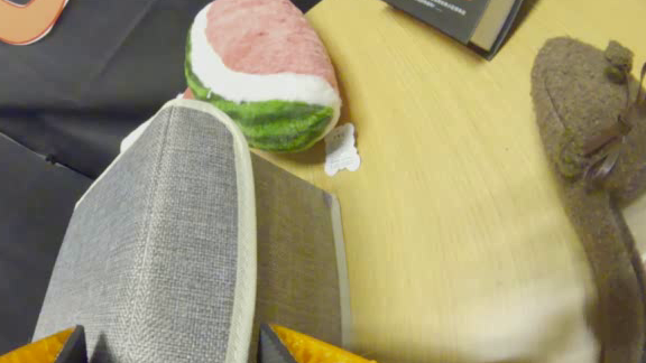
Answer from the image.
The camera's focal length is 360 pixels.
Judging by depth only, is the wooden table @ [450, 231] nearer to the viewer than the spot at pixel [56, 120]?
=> Yes.
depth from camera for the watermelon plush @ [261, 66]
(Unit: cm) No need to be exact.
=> Around 31 cm.
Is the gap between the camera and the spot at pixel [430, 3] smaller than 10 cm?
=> No.
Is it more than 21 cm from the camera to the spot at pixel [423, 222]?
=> Yes.
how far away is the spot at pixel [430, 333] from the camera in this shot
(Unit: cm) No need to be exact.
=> Around 23 cm.
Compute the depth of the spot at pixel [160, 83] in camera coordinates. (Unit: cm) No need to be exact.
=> Around 69 cm.
